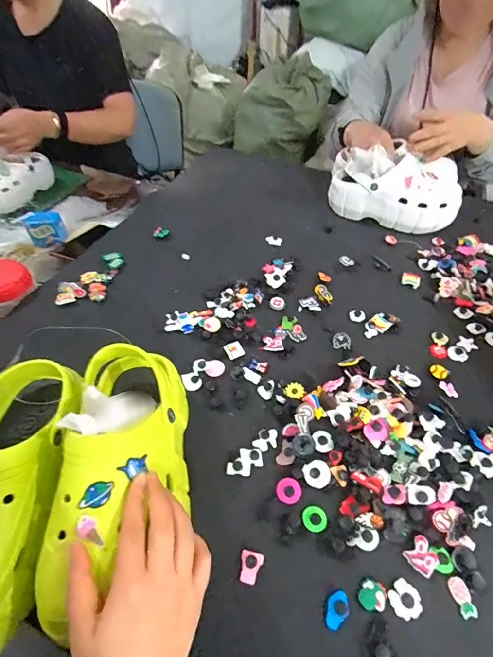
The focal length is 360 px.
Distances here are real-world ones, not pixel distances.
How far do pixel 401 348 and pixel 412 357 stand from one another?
20 millimetres

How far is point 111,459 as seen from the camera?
1.035ft

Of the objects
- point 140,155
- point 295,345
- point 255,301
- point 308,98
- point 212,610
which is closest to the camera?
point 212,610

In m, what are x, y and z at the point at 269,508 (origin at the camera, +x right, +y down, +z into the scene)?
(0.025, 0.192, 0.386)

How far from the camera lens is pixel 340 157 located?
81.8 centimetres

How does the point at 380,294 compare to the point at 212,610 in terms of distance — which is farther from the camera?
the point at 380,294

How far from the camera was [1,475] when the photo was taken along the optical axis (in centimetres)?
30.4

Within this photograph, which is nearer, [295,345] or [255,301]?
[295,345]

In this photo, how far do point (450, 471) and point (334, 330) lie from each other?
0.24 m

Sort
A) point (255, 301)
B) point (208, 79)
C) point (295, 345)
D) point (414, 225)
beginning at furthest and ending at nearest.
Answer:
point (208, 79) → point (414, 225) → point (255, 301) → point (295, 345)

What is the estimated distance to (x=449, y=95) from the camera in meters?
0.91

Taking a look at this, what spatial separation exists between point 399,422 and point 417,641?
20.5 centimetres

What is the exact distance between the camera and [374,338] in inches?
21.66

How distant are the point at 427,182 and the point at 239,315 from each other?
18.56 inches

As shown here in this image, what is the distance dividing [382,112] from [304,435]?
91.7cm

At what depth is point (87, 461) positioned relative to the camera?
0.31 metres

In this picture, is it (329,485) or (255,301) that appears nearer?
(329,485)

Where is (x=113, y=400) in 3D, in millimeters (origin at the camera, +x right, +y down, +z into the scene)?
(-126, 68, 342)

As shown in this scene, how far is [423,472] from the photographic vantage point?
40.1cm

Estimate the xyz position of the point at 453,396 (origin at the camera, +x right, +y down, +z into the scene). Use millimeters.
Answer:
(272, 89, 475)

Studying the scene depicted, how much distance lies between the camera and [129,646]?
241 mm

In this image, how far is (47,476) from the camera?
0.34 meters

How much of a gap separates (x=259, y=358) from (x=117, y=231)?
1.464 ft
